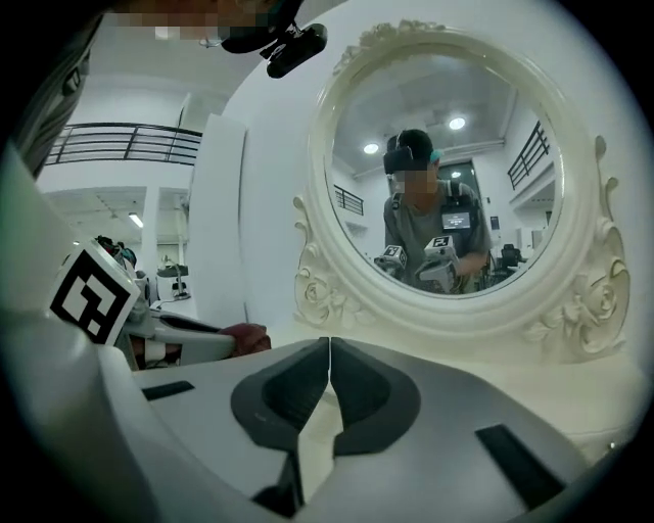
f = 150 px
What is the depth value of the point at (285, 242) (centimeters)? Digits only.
48.3
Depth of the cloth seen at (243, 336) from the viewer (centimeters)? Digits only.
16.0
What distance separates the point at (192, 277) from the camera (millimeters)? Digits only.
584
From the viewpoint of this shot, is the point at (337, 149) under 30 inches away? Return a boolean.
true
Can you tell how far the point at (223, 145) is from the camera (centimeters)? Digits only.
66.6
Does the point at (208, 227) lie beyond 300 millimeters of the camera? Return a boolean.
true
